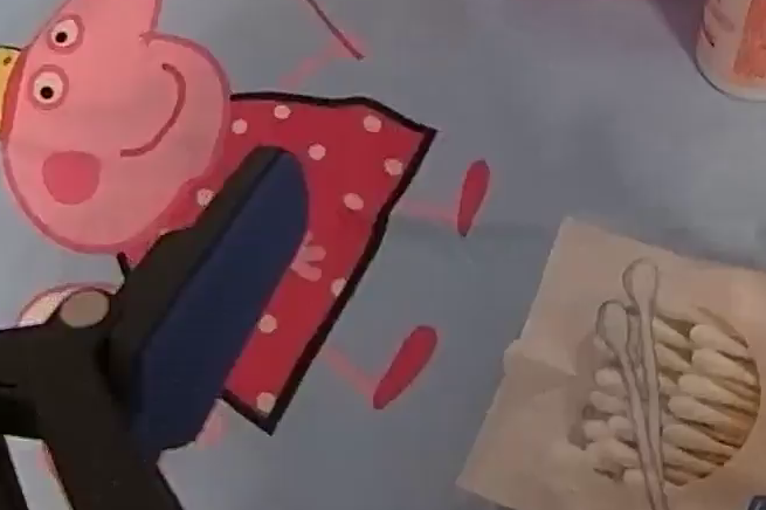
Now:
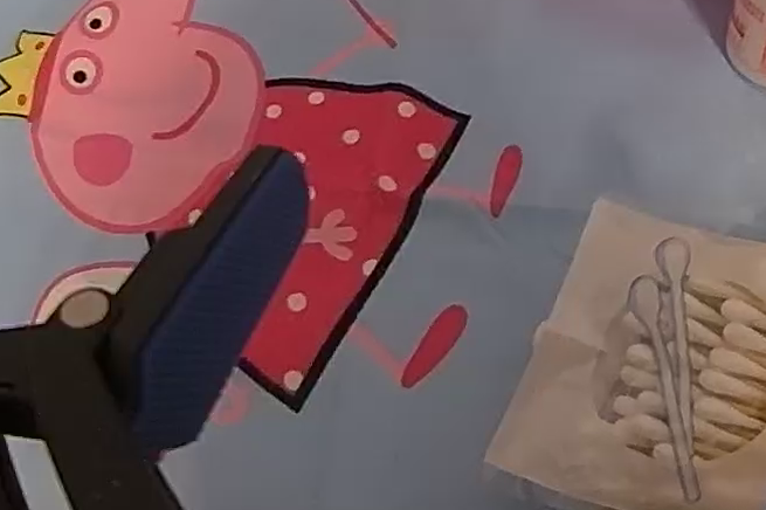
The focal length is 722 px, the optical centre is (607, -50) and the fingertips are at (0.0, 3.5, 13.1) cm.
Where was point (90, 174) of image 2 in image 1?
[60, 193]
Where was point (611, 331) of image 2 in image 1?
[580, 355]
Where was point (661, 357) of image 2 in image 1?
[630, 382]
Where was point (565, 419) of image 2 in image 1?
[535, 443]
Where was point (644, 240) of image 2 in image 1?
[613, 263]
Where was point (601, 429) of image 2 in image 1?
[572, 454]
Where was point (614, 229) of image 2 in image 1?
[582, 251]
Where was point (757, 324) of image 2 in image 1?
[726, 349]
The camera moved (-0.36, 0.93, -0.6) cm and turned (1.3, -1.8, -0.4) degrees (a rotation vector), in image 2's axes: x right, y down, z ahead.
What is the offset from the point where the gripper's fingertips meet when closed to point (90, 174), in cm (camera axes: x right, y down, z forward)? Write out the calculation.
Same point in image 1: (60, 193)
Lens distortion: too large to triangulate
Estimated depth ≈ 20.9 cm
Right of the camera ≈ -19.3 cm
Down from the camera ≈ 8.4 cm
From the fingertips = (right, down, depth) - fingertips = (-19.3, 8.4, 20.9) - (0.0, 3.5, 13.1) = (-19.3, 4.9, 7.8) cm
Between the fingers? no
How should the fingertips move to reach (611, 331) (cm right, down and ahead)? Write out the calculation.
Same point in image 1: (580, 355)
Lens distortion: too large to triangulate
Estimated depth ≈ 16.5 cm
Right of the camera ≈ 0.1 cm
Down from the camera ≈ 9.7 cm
From the fingertips = (right, down, depth) - fingertips = (0.1, 9.7, 16.5) - (0.0, 3.5, 13.1) = (0.1, 6.2, 3.4) cm
Between the fingers? no
